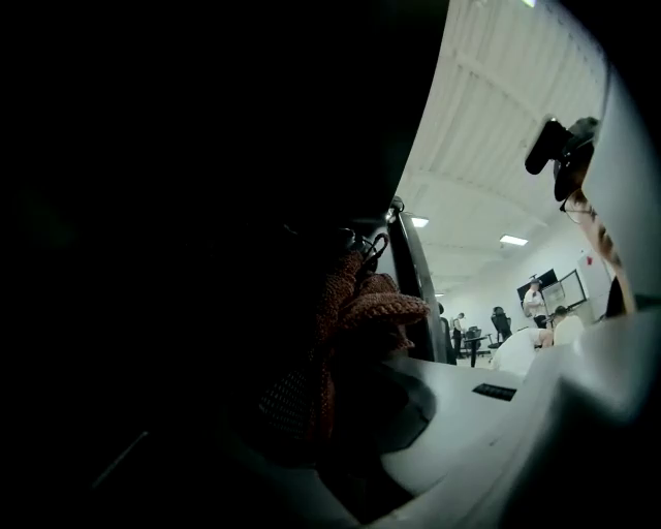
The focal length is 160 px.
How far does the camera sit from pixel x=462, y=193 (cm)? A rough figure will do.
192 cm
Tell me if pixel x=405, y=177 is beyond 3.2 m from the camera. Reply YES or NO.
NO
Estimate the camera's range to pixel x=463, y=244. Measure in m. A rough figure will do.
3.09 m
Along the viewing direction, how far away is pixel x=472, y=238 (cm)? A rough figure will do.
286 cm
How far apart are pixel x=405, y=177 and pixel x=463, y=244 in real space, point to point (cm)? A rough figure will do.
259 cm
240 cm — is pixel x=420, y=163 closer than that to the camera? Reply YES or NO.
YES
